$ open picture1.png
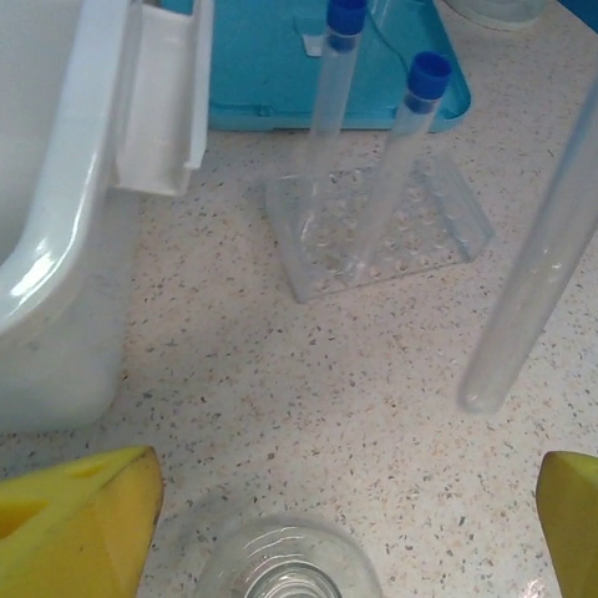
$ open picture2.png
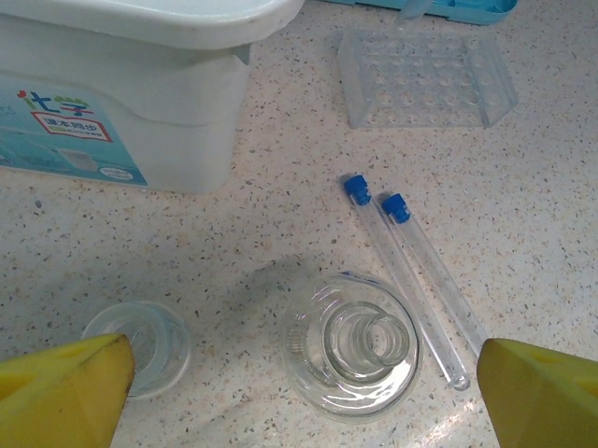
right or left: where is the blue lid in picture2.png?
right
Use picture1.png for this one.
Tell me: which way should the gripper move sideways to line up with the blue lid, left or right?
right
